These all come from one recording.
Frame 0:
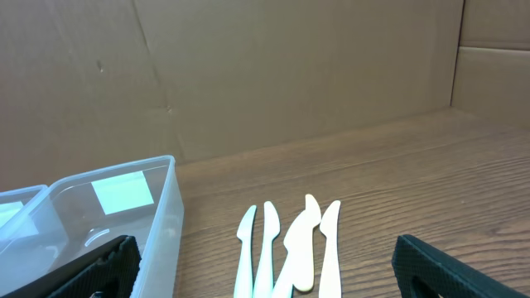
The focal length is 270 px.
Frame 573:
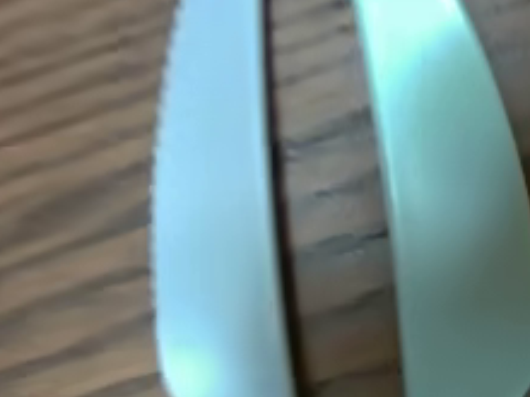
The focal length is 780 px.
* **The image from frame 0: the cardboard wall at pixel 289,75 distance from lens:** 0.582 meters
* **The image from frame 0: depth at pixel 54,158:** 0.589 meters
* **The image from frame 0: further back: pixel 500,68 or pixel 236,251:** pixel 500,68
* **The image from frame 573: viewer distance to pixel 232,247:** 0.125 meters
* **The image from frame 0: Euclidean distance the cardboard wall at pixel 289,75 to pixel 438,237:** 0.406 meters
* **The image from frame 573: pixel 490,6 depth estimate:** 0.115 meters
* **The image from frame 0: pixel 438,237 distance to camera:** 0.315 meters
